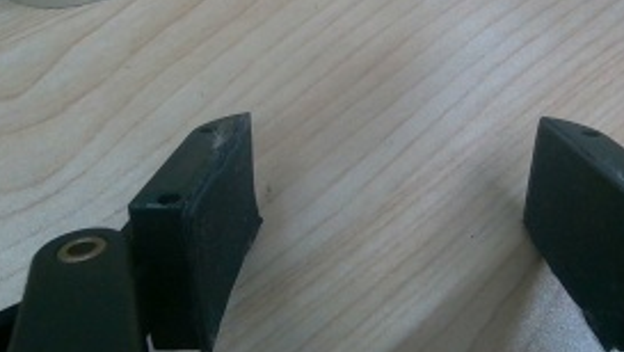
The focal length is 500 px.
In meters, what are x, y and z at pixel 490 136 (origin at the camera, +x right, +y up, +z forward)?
(0.042, 0.009, 0.113)

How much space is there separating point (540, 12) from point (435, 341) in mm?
88

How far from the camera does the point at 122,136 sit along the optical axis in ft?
0.390

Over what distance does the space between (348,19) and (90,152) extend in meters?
0.071

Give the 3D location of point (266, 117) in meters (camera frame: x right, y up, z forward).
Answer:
(-0.011, 0.014, 0.118)

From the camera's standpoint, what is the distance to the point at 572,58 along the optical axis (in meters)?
0.119

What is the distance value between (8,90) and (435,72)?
106 millimetres

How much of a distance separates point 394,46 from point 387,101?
0.054 ft

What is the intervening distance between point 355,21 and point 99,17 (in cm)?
6.8

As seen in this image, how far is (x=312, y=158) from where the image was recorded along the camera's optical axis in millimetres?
114

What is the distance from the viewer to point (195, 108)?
12.0 cm

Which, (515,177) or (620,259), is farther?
(515,177)

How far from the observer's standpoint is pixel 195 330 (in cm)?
7.2

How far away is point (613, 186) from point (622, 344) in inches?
0.89

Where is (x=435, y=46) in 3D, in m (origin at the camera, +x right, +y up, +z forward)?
(0.032, 0.033, 0.123)

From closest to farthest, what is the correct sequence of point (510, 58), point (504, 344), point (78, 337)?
point (78, 337) → point (504, 344) → point (510, 58)

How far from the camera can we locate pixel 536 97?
0.116m

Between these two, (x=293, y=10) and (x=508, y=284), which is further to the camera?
(x=293, y=10)

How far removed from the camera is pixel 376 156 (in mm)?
113

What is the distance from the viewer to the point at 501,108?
0.378 ft

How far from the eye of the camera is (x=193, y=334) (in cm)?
7.3

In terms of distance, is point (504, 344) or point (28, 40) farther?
point (28, 40)

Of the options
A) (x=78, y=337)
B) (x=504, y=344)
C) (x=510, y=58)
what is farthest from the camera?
(x=510, y=58)
